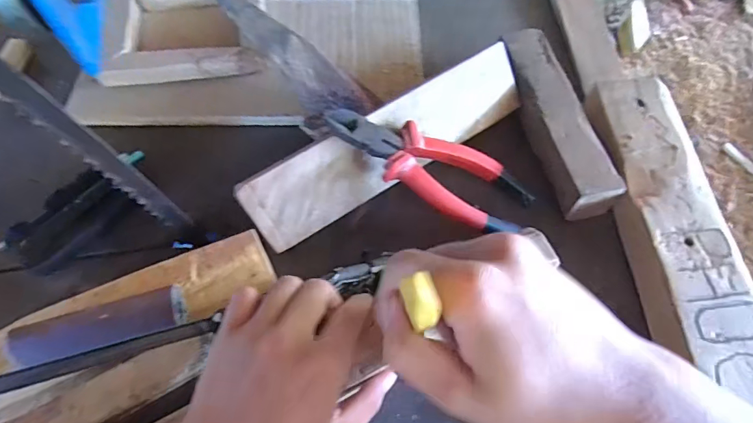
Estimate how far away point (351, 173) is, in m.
0.343
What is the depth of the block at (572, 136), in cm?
38.4
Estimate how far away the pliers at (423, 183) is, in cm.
33.6
